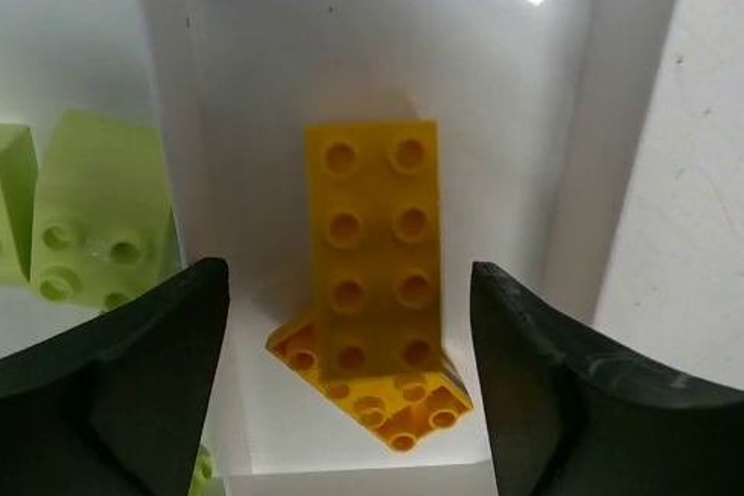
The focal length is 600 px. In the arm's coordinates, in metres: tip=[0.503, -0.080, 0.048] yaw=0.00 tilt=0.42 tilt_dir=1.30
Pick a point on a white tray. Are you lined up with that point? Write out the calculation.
White tray: pixel (595, 110)
Where the gripper would land: (345, 273)
Gap right in the image: about 0.069 m
Gap up in the image: about 0.033 m
Image right, in the arm's axes = (cos(yaw), sin(yaw)) = (cos(0.00), sin(0.00)) = (1.000, 0.000)
Image up, in the arm's axes = (-sin(yaw), cos(yaw)) = (0.000, 1.000)
Move = gap right * image right + gap up * image up = 0.069 * (1.000, 0.000) + 0.033 * (0.000, 1.000) = (0.069, 0.033) m
Target = tip + move = (0.503, -0.080) + (0.069, 0.033) = (0.572, -0.047) m
Distance to move = sqrt(0.069^2 + 0.033^2) = 0.076 m
Lined up (within 0.02 m)? 0.076 >= 0.02, so no
